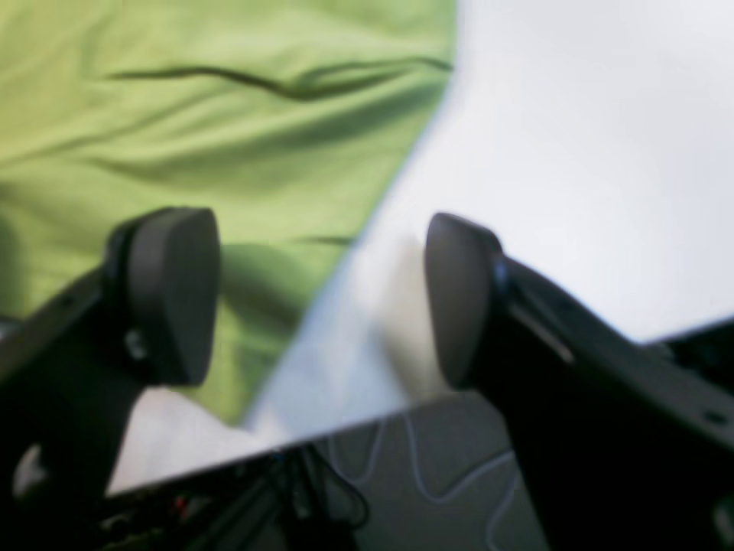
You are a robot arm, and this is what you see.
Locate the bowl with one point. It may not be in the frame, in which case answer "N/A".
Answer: N/A
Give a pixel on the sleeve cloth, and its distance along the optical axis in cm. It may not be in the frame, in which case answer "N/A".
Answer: <135, 114>, 14cm
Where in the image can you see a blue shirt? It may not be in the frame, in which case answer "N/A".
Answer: N/A
